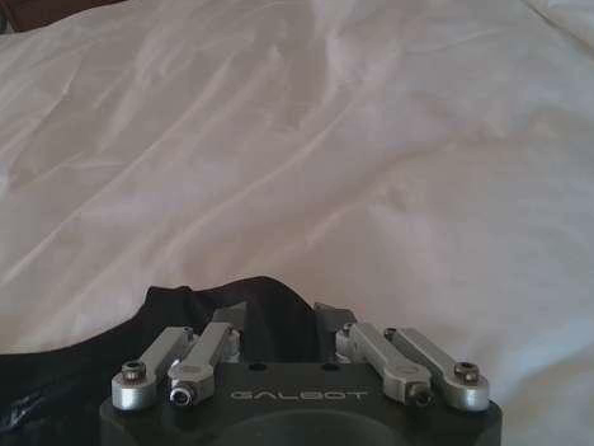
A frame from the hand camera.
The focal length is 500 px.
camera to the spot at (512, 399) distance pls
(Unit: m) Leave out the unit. 0.25
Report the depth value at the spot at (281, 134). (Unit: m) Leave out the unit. 0.47
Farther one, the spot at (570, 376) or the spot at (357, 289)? spot at (357, 289)
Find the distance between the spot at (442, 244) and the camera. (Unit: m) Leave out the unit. 0.32
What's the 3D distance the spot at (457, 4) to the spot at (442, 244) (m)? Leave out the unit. 0.37
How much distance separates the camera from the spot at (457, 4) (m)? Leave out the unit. 0.57
